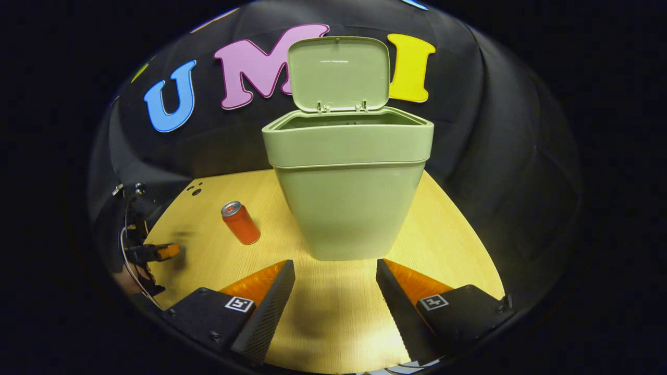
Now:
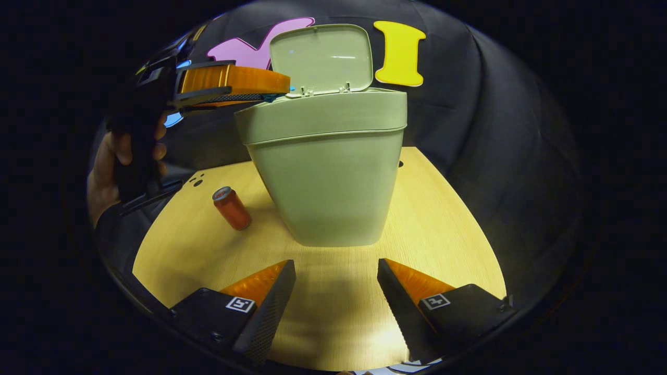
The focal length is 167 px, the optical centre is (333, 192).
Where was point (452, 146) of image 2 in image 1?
[450, 160]
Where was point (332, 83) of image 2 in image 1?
[348, 100]
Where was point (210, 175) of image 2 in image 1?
[210, 185]
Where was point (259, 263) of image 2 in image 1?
hidden
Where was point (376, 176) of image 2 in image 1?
[395, 201]
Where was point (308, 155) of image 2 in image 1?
[336, 182]
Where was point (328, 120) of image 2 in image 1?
[361, 151]
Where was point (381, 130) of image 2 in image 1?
[406, 162]
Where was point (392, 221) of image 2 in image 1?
[398, 235]
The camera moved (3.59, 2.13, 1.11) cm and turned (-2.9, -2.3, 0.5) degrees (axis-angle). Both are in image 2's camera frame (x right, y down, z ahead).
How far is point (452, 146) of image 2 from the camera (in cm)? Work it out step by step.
Match in image 1: (450, 160)
Lens distortion: too large to triangulate
Estimated depth ≈ 52.3 cm
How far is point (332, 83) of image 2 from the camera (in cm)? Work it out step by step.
Match in image 1: (348, 100)
Lens distortion: too large to triangulate
Estimated depth ≈ 25.3 cm
